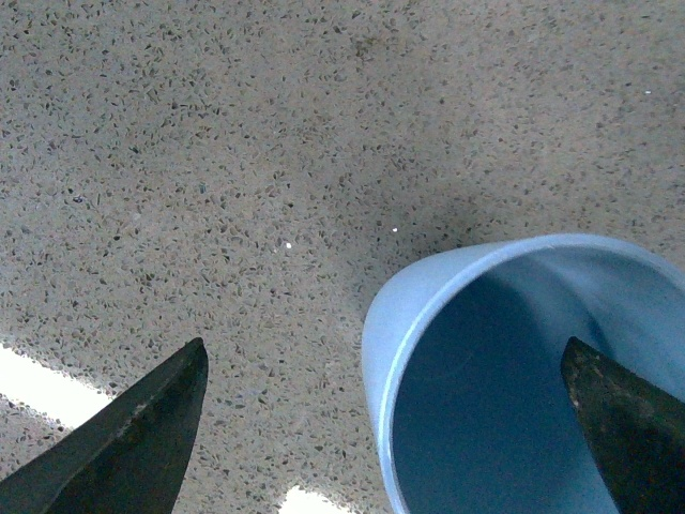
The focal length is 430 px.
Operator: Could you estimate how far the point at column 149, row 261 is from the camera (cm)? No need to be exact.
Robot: 18 cm.
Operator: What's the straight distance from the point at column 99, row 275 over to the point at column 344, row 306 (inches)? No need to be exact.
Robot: 4 in.
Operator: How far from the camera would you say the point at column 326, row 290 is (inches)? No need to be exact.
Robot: 7 in.
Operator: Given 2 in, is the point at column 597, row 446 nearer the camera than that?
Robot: No.
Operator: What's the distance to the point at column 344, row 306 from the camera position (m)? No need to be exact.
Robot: 0.18 m.
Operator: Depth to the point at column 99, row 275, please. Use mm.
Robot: 175 mm.
